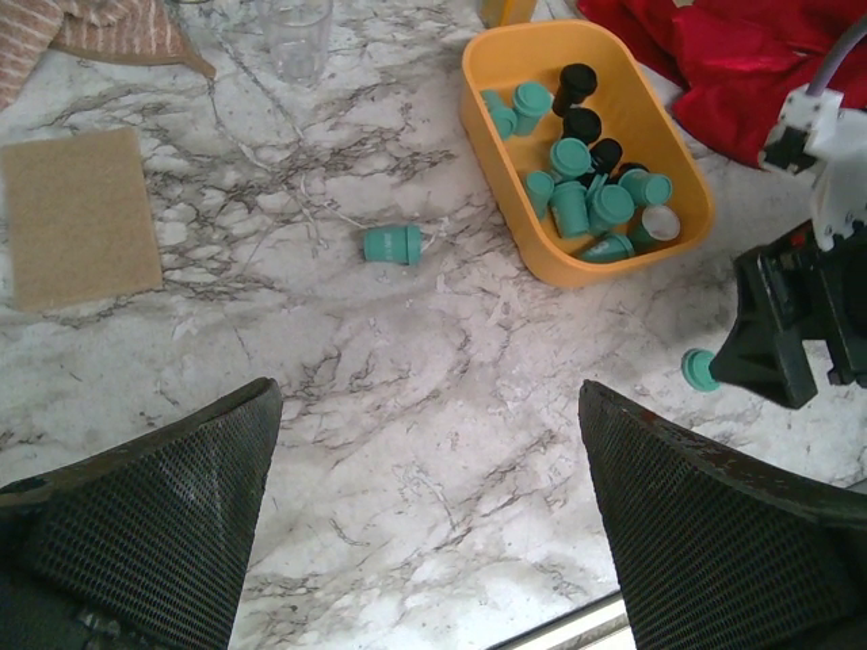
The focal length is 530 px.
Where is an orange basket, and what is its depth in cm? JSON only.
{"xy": [507, 57], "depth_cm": 48.7}
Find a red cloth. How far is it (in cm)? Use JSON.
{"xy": [738, 53], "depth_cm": 56.2}
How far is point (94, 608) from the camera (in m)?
0.070
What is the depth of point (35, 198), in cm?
41.1
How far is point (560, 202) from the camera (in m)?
0.454
